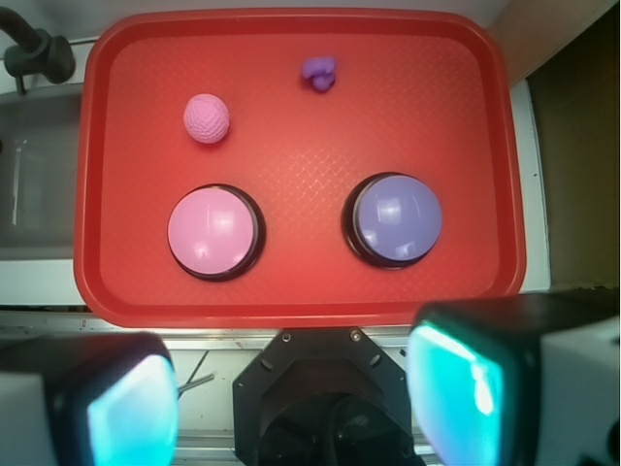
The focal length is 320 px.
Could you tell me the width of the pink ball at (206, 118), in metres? roughly 0.040 metres
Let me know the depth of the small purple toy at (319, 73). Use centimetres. 28.3 centimetres.
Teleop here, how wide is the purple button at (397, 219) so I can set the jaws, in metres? Approximately 0.075 metres.
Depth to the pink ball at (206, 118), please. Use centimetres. I'd estimate 27.5 centimetres.
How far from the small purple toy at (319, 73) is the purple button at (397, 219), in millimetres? My estimate is 148 millimetres.
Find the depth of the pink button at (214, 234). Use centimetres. It's roughly 26.3 centimetres from the lens.
